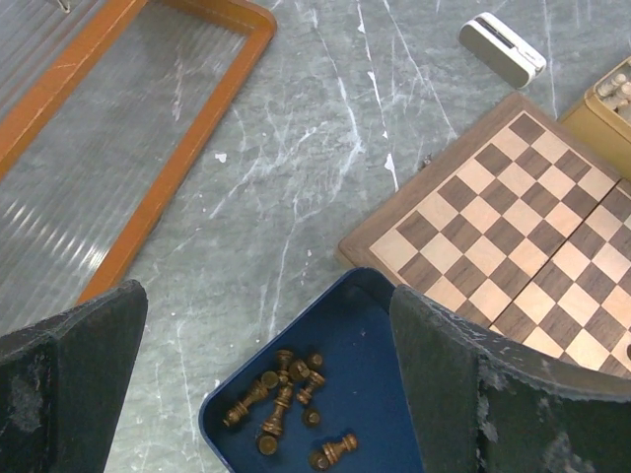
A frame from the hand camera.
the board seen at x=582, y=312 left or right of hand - right
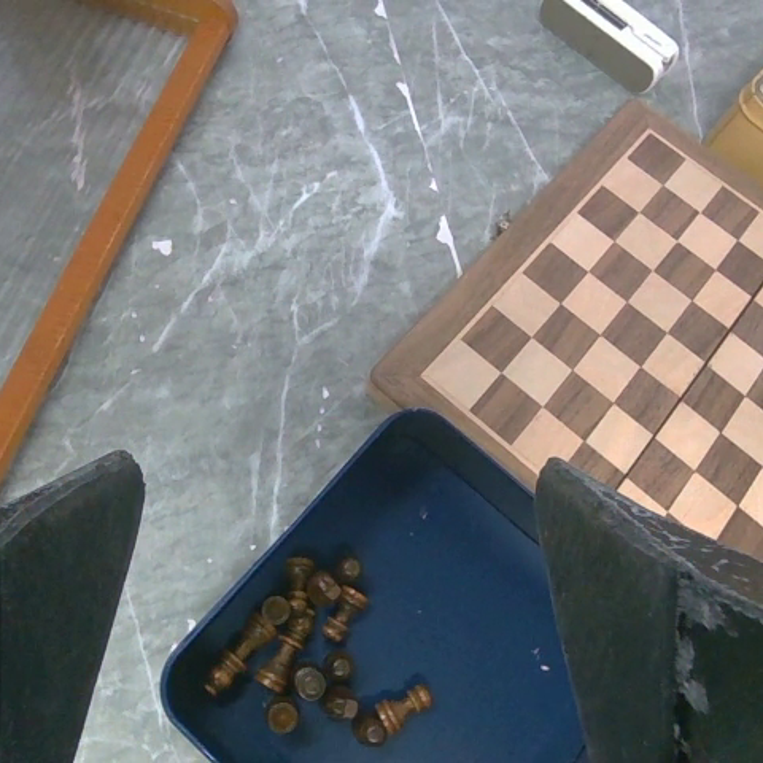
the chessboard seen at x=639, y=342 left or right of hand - right
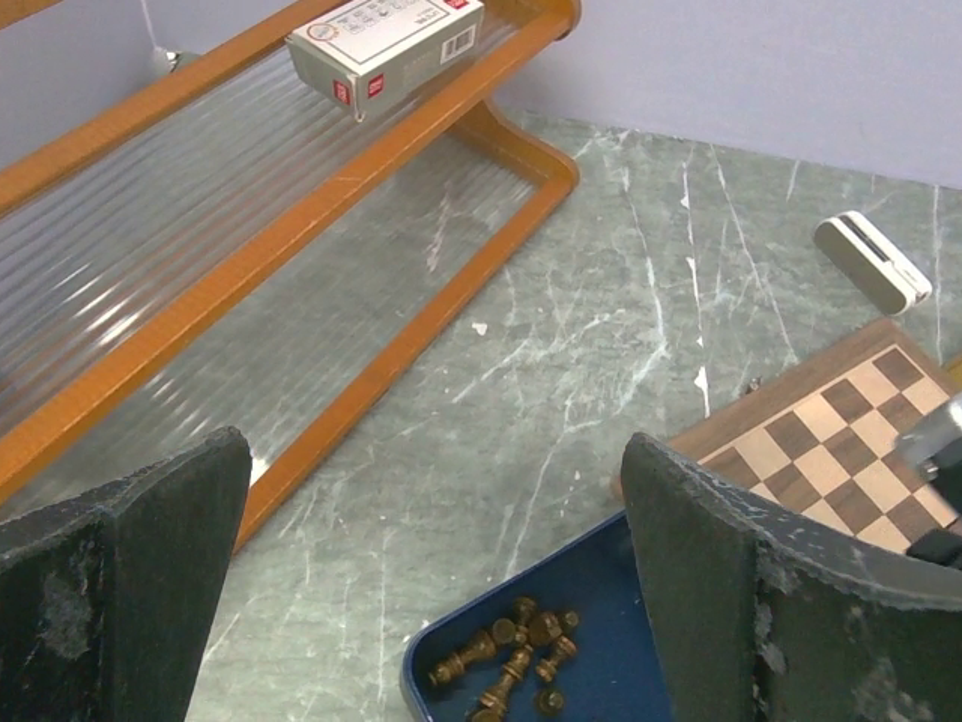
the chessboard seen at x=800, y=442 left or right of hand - right
